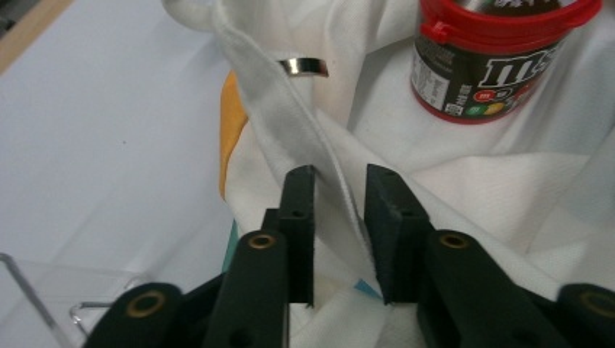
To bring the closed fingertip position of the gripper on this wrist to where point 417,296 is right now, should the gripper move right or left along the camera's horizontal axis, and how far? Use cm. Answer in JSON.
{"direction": "right", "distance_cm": 1.7}

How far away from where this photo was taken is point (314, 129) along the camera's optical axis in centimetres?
9.5

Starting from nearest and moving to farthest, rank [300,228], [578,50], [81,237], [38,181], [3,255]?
[300,228]
[3,255]
[578,50]
[81,237]
[38,181]

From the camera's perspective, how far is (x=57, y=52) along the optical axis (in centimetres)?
28.0

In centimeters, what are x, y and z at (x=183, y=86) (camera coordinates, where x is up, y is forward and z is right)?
(6.5, 23.2, -9.2)

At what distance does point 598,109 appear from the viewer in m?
0.152

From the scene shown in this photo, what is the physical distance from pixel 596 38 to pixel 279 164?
0.577 feet

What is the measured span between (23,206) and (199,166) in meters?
0.138

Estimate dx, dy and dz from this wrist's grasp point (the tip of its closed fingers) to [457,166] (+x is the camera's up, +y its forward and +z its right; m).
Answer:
(0.011, 0.037, 0.062)

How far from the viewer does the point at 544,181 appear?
0.481 feet

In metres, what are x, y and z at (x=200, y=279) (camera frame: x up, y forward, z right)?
(-0.058, 0.175, -0.060)

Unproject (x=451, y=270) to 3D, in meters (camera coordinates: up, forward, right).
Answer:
(-0.019, 0.061, 0.028)

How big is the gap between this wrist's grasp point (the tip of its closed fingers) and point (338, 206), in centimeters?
1.5

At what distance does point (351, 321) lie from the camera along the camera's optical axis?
103mm

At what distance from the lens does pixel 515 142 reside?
0.542 ft

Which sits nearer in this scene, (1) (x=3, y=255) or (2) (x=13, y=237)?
(1) (x=3, y=255)

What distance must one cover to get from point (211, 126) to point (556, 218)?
0.648 ft

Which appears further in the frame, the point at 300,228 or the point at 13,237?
the point at 13,237

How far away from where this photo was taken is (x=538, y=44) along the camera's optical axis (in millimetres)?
118

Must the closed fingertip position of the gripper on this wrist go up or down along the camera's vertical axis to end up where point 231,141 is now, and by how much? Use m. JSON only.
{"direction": "up", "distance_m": 0.023}

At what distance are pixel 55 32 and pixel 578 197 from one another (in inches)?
16.25

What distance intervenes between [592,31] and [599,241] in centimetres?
10.9

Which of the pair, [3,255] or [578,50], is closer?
[3,255]

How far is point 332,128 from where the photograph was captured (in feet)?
0.444

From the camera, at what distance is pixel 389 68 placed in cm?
19.7

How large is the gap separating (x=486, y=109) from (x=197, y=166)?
0.170 meters

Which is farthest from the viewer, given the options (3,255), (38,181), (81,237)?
(38,181)
